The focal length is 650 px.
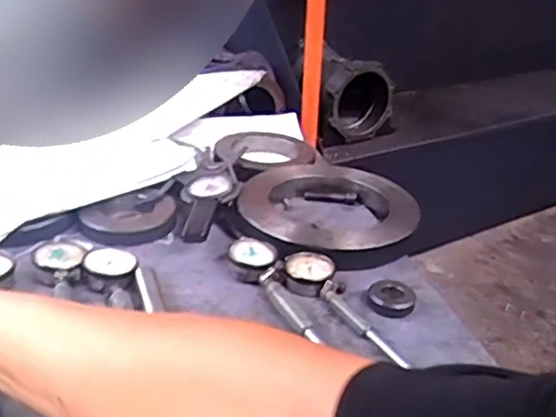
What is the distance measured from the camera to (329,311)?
2.236ft

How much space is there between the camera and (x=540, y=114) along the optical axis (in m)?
1.691

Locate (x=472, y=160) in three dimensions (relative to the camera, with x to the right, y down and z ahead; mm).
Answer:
(532, -131, 1746)

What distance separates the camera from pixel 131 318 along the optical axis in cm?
39.1

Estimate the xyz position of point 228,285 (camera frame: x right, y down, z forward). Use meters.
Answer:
(-0.055, 0.086, 0.728)

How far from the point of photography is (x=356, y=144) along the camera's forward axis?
1.458 m

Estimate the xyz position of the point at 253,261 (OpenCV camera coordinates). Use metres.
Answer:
(-0.027, 0.059, 0.732)

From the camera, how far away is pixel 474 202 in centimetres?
190.5

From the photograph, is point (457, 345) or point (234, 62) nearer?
point (457, 345)

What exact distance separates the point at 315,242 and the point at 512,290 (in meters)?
0.981

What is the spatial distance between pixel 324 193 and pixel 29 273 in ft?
1.333

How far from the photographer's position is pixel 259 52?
1421 millimetres

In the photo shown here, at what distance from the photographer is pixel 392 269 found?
0.754 metres

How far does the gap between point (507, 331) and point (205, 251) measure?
0.901 m

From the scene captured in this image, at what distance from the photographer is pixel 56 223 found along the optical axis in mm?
792

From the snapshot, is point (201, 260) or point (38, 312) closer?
point (38, 312)

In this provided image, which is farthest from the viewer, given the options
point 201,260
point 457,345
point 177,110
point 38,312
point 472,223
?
point 472,223

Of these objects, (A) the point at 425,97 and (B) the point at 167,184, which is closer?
(B) the point at 167,184

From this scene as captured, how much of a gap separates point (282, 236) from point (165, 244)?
0.146 m

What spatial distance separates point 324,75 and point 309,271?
2.424 feet

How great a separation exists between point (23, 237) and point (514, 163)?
1.408 metres

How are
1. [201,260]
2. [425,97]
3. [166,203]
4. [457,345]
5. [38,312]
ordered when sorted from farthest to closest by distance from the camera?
[425,97] → [166,203] → [201,260] → [457,345] → [38,312]

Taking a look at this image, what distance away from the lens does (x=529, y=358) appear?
1.340 metres
